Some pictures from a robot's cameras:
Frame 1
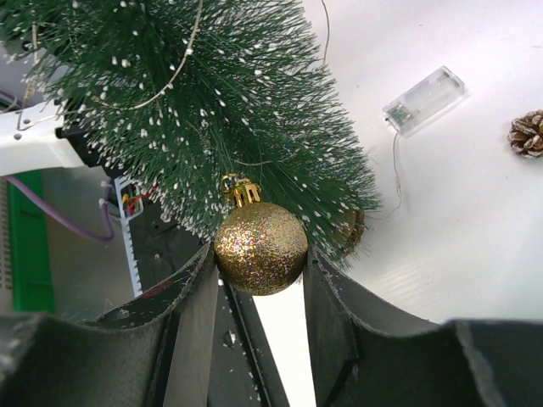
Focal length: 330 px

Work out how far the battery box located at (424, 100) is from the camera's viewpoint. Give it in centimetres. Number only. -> 35.8
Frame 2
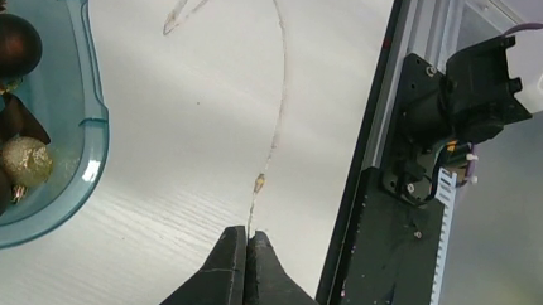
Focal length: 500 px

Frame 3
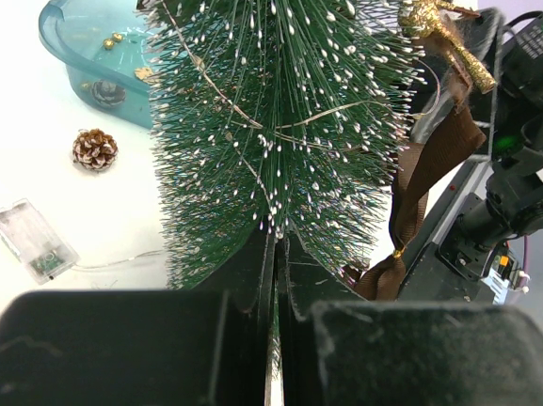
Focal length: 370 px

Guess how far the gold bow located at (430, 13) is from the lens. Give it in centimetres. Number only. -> 11.7
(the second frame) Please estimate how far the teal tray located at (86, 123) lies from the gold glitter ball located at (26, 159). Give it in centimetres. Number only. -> 6.1
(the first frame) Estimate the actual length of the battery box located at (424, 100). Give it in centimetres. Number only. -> 8.2
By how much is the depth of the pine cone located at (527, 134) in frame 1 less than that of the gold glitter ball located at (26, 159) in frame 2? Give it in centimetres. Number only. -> 6.9
